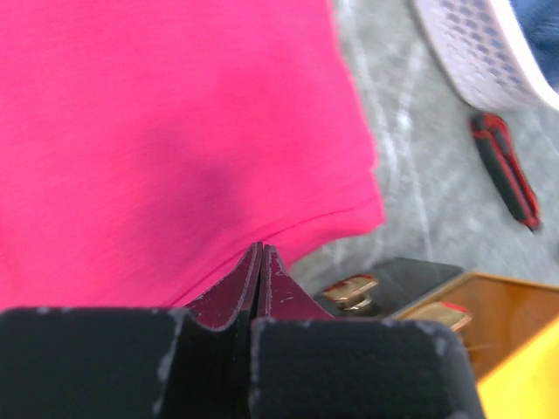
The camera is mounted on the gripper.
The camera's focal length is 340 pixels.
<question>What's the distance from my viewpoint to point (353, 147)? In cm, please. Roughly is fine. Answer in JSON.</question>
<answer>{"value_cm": 24}</answer>
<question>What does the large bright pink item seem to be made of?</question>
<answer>Soft fabric</answer>
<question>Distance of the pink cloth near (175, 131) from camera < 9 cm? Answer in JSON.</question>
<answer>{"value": false}</answer>
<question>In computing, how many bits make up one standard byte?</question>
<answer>Eight bits</answer>
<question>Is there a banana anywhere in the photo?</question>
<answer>No, there is no banana in view.</answer>
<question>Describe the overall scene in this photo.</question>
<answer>A large bright pink cloth lies spread over a grey, streaked surface, with a dark gripper at the bottom of the view. To the right are a white basket with holes and something blue inside, a small black and red object, and part of an orange-yellow item at the lower corner.</answer>
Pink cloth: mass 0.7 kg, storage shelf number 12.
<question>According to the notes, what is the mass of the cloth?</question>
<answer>0.7 kg</answer>
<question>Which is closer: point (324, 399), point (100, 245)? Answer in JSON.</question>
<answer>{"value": "point (324, 399)"}</answer>
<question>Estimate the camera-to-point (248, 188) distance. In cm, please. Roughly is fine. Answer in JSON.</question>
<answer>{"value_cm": 22}</answer>
